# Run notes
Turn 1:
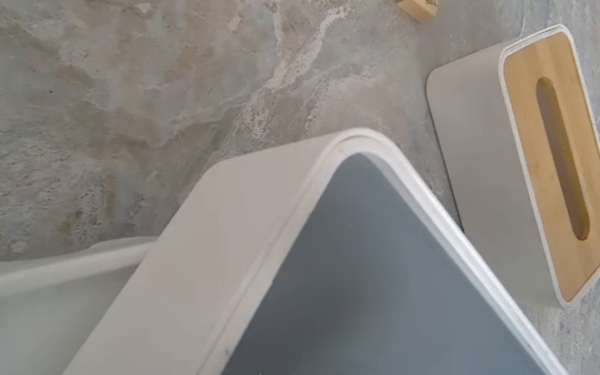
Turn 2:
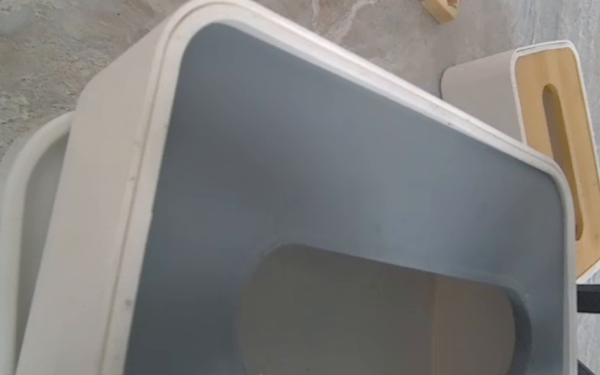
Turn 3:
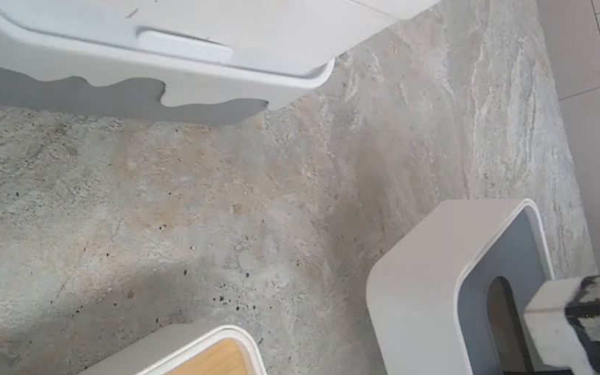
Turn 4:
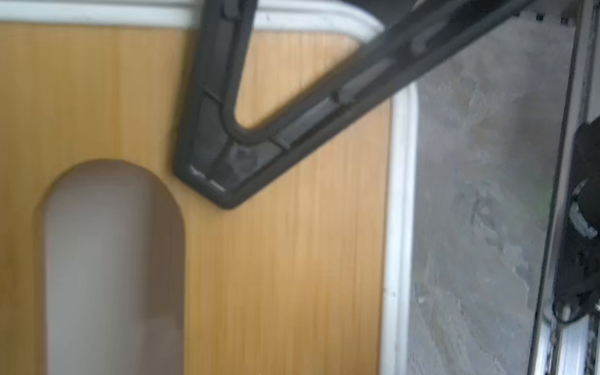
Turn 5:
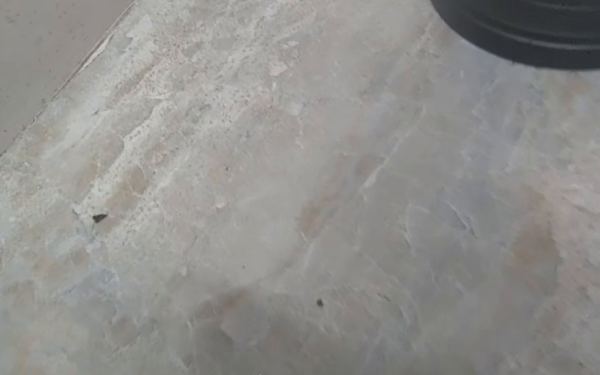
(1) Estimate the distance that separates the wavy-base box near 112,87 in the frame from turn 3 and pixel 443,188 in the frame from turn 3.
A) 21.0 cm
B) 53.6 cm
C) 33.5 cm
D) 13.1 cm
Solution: C
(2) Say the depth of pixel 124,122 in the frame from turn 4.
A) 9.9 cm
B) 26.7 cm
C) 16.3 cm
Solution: A
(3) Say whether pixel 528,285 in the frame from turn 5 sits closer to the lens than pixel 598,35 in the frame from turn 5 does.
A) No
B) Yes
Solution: B
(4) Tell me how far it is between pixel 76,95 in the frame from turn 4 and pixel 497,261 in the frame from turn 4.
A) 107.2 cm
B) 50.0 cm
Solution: B
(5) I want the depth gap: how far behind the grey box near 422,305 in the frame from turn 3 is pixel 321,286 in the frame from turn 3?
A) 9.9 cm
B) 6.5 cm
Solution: B
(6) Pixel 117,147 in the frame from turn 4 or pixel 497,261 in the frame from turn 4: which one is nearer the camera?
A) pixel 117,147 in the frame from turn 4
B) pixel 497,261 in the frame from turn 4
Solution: A
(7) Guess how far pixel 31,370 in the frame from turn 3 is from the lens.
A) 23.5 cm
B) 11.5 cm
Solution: A
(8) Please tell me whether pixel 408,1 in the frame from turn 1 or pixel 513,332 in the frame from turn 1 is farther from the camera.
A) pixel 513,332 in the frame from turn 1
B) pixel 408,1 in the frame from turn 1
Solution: B
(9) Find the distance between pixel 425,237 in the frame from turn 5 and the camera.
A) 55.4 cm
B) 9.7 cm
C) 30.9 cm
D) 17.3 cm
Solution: D
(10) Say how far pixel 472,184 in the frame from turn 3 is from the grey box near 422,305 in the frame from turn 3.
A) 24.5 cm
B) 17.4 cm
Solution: A
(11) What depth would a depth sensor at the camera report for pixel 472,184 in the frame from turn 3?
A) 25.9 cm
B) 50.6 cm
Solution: B
